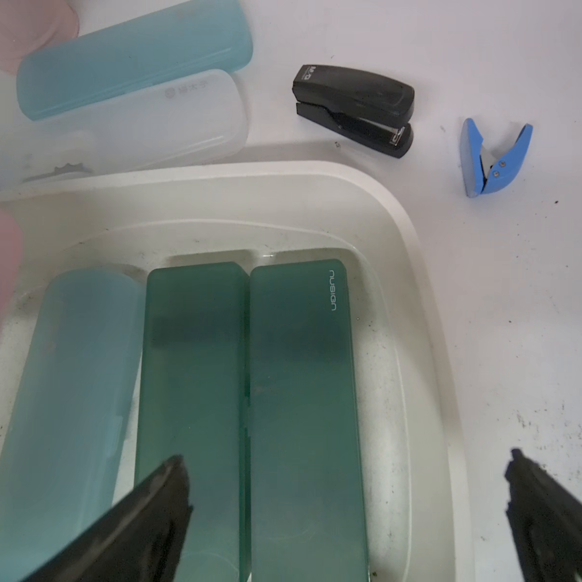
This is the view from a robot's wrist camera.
From where this photo was taken, how far away is the light teal case seen at x=65, y=404, in cm? Use a full sentence. From the viewpoint of this photo, the light teal case seen at x=65, y=404 is 23.1 centimeters away.
What's the horizontal offset of the light teal case seen at x=65, y=404 from the tool tip in this view, in cm? Use a full sentence. Relative to the jaws, the side-to-side position of the light teal case seen at x=65, y=404 is 19.6 centimeters left.
